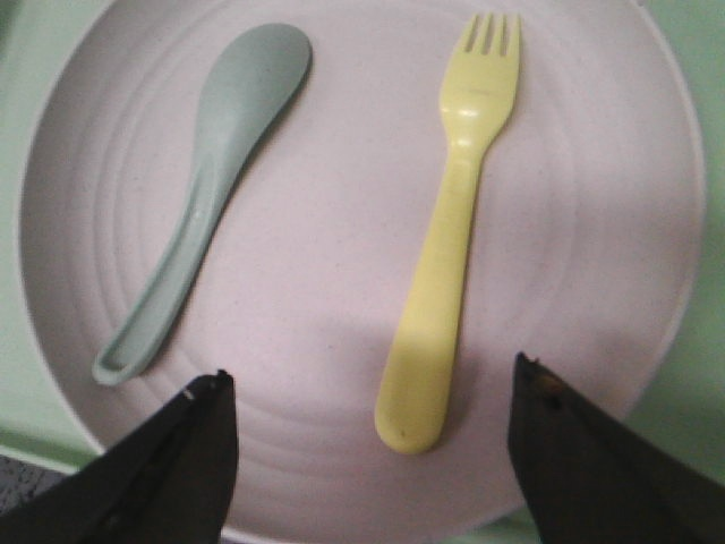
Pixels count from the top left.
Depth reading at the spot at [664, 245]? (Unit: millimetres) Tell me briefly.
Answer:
Somewhere near 167 mm.
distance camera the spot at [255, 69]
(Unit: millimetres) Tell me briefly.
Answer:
206 mm from the camera.
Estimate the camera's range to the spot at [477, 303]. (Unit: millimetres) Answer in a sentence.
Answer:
It's 190 mm away.
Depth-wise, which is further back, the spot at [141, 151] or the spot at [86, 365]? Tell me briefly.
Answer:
Looks like the spot at [141, 151].
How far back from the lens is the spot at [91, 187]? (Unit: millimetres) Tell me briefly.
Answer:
Looks like 213 mm.
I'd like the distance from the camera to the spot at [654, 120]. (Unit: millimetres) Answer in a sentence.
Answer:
It's roughly 175 mm from the lens.
